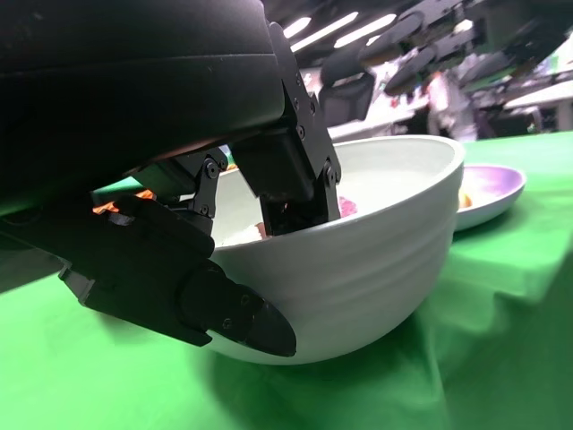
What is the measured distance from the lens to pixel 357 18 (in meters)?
5.25

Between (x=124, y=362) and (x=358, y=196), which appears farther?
(x=358, y=196)

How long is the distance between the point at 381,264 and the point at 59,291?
432 millimetres

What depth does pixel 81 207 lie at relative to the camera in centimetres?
8.6

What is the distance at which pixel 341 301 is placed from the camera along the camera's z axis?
14.8cm

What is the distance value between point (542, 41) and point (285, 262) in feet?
0.93

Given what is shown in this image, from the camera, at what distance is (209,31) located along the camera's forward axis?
82 millimetres

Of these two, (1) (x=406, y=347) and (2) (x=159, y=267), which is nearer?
(2) (x=159, y=267)

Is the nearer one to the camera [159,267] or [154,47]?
[154,47]

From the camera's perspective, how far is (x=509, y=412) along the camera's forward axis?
170 mm

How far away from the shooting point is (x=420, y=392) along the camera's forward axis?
0.513 ft

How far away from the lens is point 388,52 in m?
0.31

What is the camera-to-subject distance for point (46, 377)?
0.808 ft

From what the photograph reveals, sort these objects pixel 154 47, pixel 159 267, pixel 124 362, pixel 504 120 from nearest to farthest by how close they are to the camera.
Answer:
pixel 154 47
pixel 159 267
pixel 124 362
pixel 504 120

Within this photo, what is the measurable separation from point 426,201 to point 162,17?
0.390 ft

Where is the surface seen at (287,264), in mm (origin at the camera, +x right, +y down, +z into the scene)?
(-2, 19, 136)

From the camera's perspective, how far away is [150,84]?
7.2 centimetres

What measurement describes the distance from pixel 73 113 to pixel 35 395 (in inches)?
9.87

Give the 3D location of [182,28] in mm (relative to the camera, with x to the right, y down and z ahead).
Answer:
(-24, -41, 77)

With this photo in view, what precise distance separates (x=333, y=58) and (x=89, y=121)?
219.2 centimetres

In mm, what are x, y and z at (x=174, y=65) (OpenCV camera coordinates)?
(-26, -32, 75)

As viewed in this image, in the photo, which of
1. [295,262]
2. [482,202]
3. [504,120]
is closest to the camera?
[295,262]
